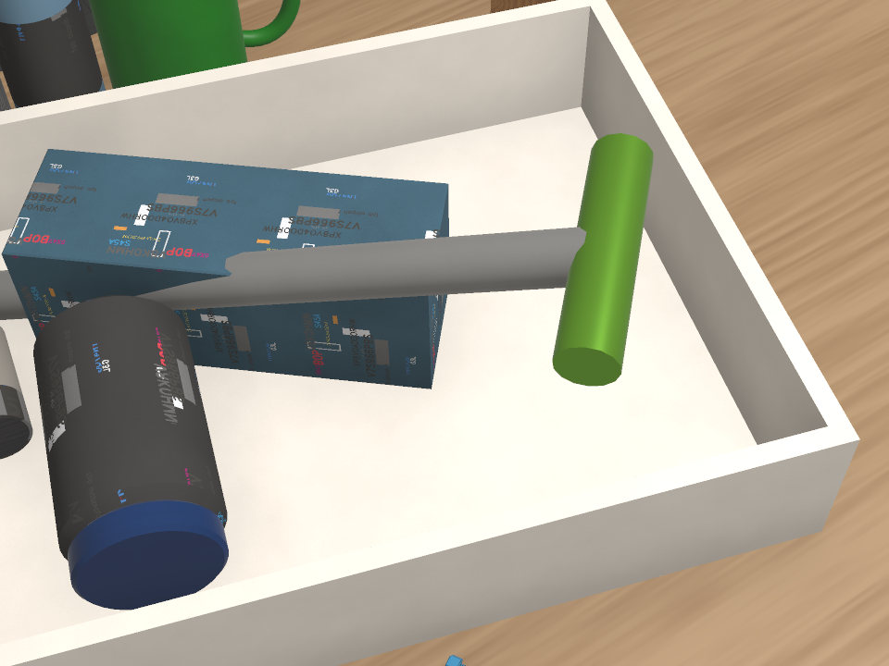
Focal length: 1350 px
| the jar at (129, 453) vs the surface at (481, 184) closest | the jar at (129, 453) |
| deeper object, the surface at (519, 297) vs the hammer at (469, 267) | the surface at (519, 297) |
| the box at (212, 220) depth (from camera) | 24.6 in |
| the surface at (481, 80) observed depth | 29.0 in |
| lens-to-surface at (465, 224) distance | 28.3 in |
